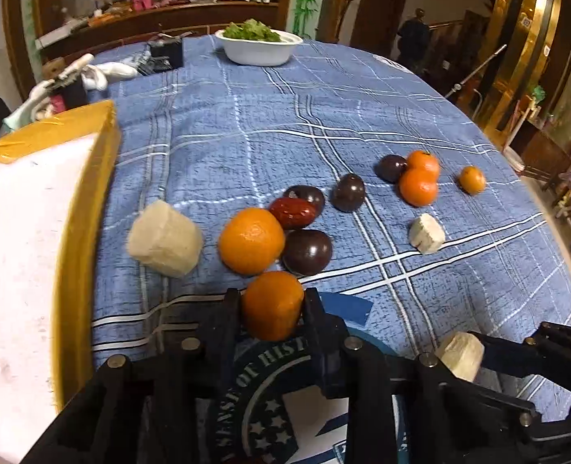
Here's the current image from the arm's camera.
distance camera to the orange mandarin located at (272, 305): 10.7 centimetres
the spot at (211, 97) minus the spot at (272, 348) depth: 13.5 centimetres
the red jujube located at (292, 213) z distance from camera: 14.0 centimetres
estimated depth of the spot at (71, 269): 9.4 centimetres
the spot at (259, 319) camera distance: 10.7 centimetres
depth reading for the blue checked tablecloth located at (257, 127): 22.8 centimetres
line length the red jujube located at (292, 213) to the spot at (71, 269): 12.7 centimetres
